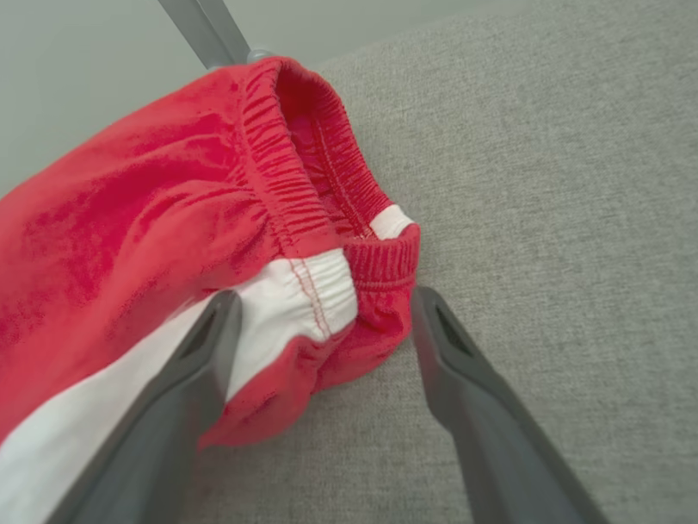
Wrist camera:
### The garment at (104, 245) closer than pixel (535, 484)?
No

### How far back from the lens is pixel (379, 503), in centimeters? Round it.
Estimated at 13 cm.

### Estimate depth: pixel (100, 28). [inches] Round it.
21 in or so.

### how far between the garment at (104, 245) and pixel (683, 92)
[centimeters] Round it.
21 cm

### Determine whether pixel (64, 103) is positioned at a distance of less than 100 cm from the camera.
Yes

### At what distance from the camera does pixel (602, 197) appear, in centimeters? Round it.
Somewhere near 16 cm.

